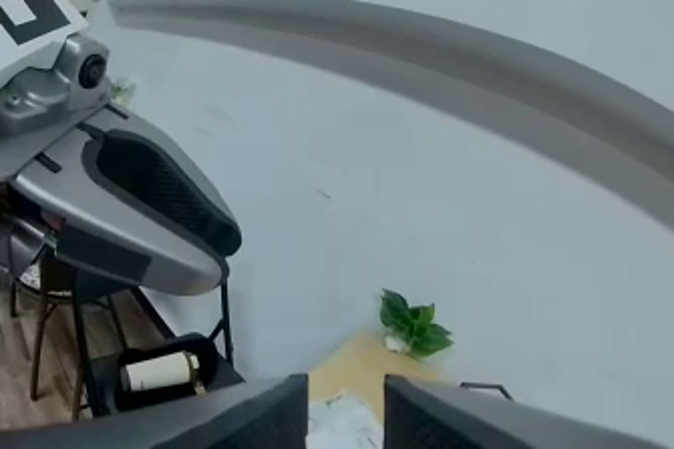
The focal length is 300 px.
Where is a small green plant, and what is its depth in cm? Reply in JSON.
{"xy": [413, 331], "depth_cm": 71.1}
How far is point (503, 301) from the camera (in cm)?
67.7
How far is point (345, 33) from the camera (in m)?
0.865
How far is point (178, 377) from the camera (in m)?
0.696
